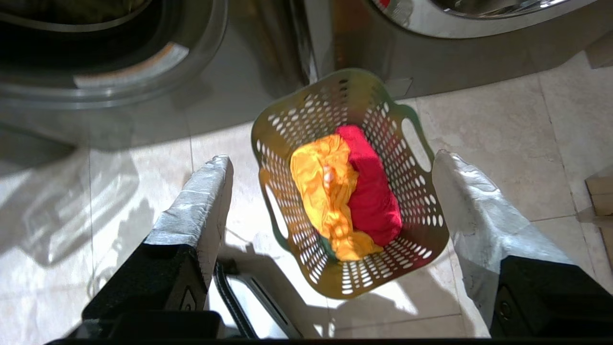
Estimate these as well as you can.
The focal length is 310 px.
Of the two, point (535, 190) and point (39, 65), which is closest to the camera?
point (39, 65)

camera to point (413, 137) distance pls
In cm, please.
53.1 cm

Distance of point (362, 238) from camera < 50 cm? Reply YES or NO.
NO

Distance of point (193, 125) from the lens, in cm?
83.3 cm

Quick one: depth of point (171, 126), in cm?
80.6 cm

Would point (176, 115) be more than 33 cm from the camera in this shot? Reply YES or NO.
YES

